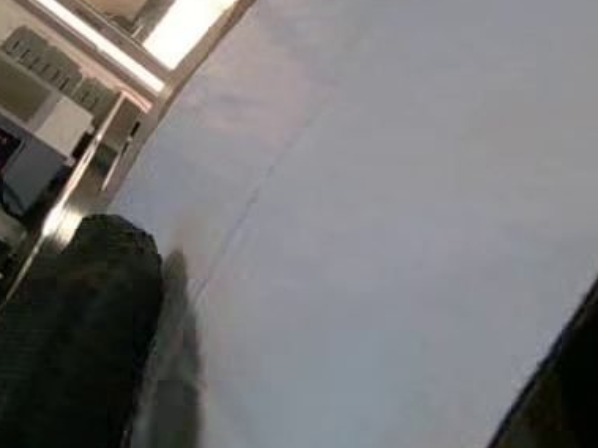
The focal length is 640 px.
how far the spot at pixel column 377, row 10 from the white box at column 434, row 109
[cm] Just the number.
4.0
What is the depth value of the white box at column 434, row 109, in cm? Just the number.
8.4
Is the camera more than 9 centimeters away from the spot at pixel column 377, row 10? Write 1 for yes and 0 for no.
1
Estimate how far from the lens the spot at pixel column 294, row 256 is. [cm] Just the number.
8.5
